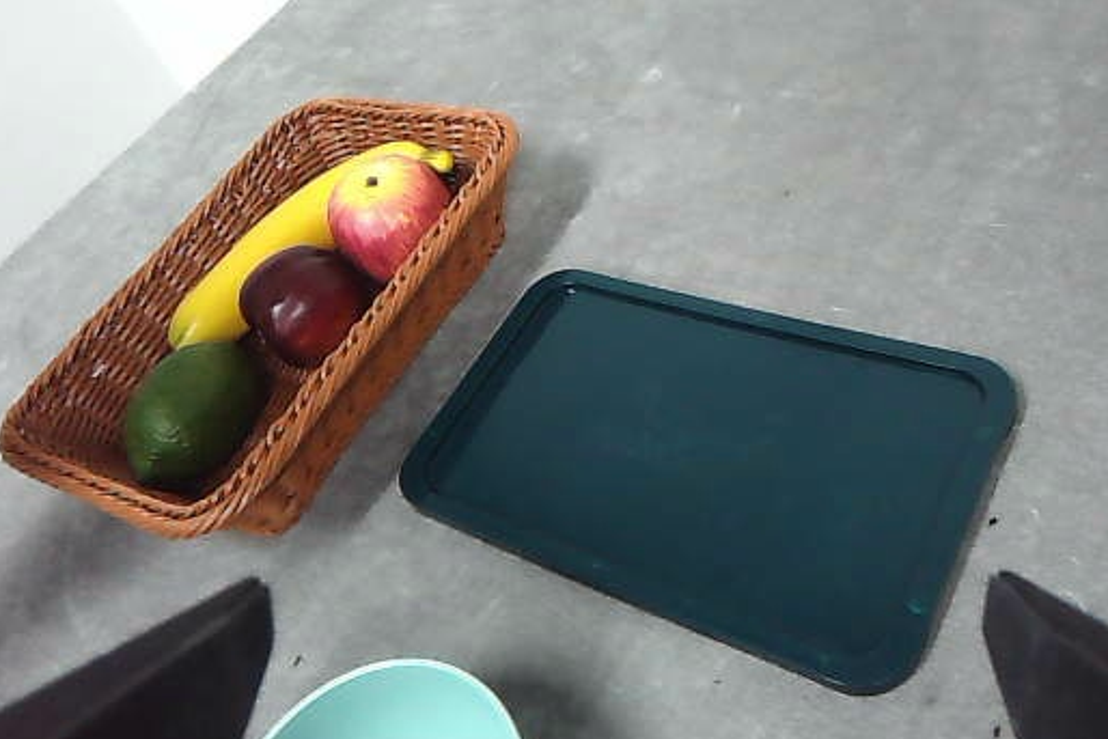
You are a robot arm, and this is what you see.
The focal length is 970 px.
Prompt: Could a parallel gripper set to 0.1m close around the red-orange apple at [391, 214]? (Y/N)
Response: Y

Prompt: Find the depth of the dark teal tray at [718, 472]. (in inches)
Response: Approximately 17.5in.

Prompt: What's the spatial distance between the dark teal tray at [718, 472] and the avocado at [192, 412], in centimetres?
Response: Roughly 26.9cm in a straight line.

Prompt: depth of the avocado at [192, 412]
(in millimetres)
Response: Its depth is about 497mm.

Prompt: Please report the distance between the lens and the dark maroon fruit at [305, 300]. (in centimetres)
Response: That's 51.6cm.

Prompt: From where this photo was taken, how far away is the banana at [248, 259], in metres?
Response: 0.570m, roughly.

